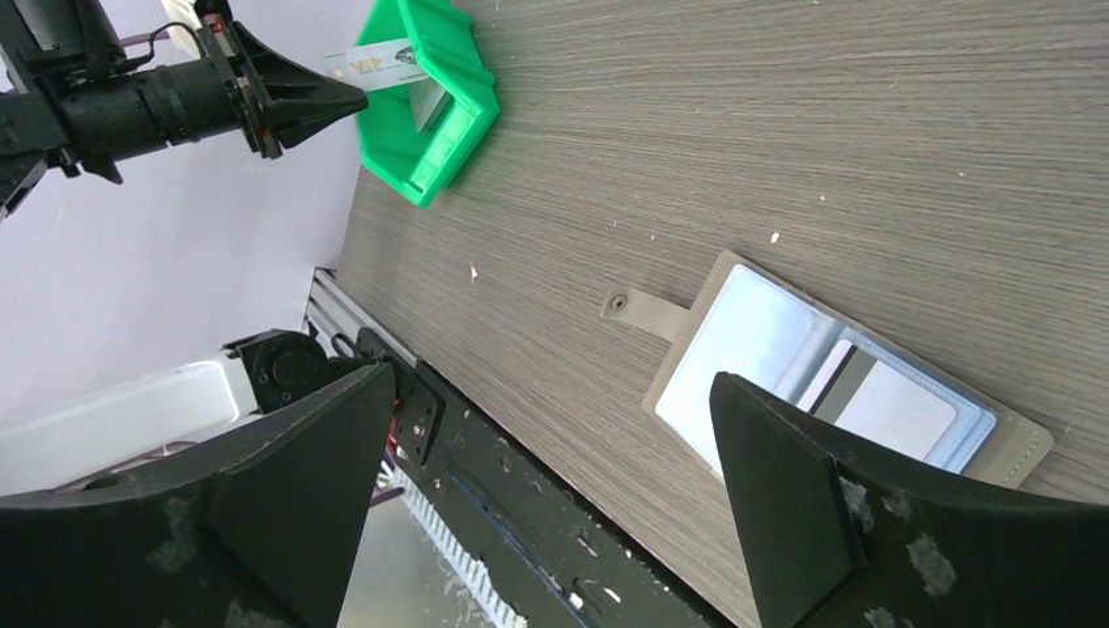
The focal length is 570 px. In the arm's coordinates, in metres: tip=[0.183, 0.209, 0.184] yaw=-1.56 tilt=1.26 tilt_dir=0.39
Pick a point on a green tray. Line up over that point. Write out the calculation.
Green tray: pixel (406, 157)
Where the gripper would land: (832, 403)
Gap right in the image ≈ -0.349 m
Gap up in the image ≈ 0.240 m
Image right, in the arm's axes = (cos(yaw), sin(yaw)) = (cos(-1.56), sin(-1.56)) = (0.011, -1.000)
Image up, in the arm's axes = (-sin(yaw), cos(yaw)) = (1.000, 0.011)
Move = gap right * image right + gap up * image up = -0.349 * (0.011, -1.000) + 0.240 * (1.000, 0.011) = (0.236, 0.352) m
Target = tip + move = (0.183, 0.209) + (0.236, 0.352) = (0.419, 0.561) m
Length of the move = sqrt(0.236^2 + 0.352^2) = 0.424 m
Lined up before the move (within 0.02 m)? 0.424 >= 0.02, so no
